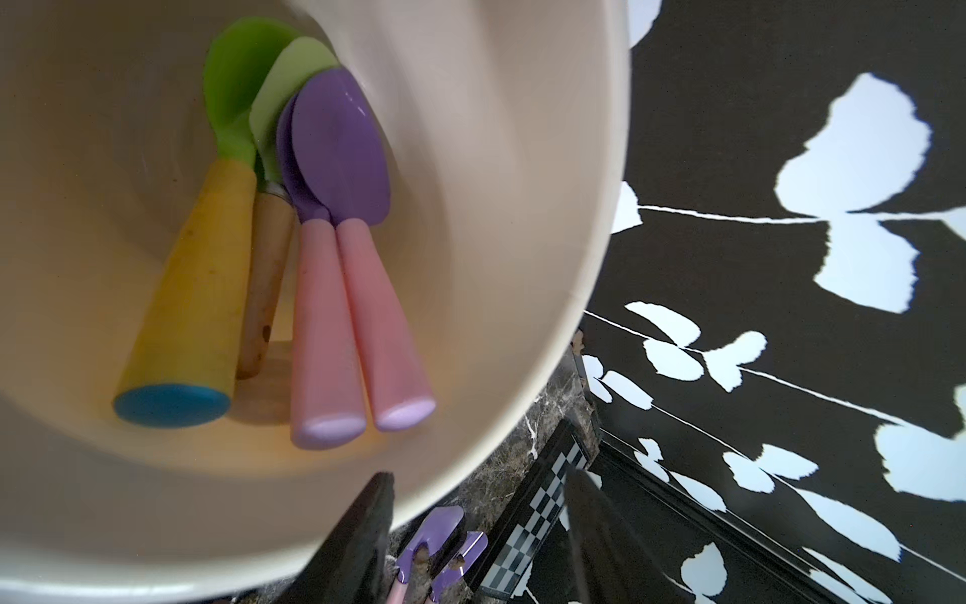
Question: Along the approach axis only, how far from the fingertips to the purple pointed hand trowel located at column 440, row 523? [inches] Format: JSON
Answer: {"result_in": 7.8}

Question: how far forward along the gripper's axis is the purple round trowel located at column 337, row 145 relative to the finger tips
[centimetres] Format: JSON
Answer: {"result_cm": 14.3}

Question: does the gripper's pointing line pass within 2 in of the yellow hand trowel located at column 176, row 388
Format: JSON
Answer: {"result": false}

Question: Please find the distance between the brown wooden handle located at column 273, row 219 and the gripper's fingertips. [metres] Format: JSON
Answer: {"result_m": 0.142}

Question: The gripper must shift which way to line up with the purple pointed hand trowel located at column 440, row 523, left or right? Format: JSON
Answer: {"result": "left"}

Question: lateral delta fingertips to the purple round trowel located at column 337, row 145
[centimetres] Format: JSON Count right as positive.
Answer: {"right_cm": -7.7}

